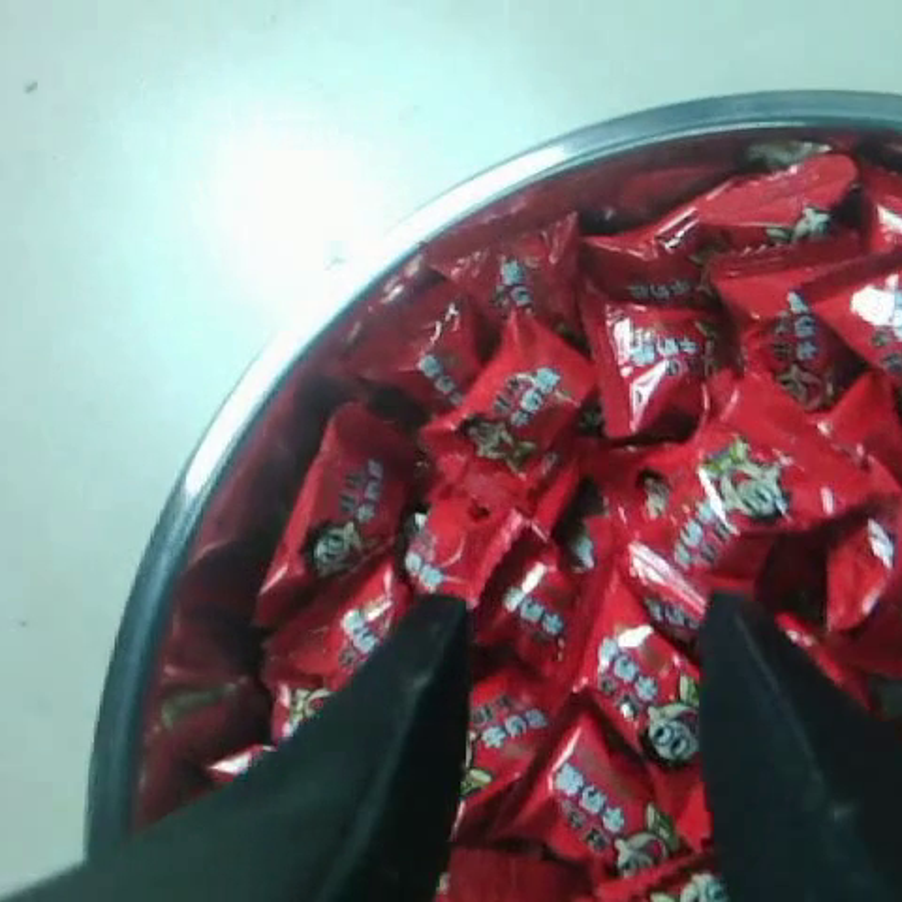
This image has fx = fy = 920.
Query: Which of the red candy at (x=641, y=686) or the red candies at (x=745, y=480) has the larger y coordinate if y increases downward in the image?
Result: the red candy
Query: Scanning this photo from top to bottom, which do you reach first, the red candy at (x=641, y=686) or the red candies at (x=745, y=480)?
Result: the red candies
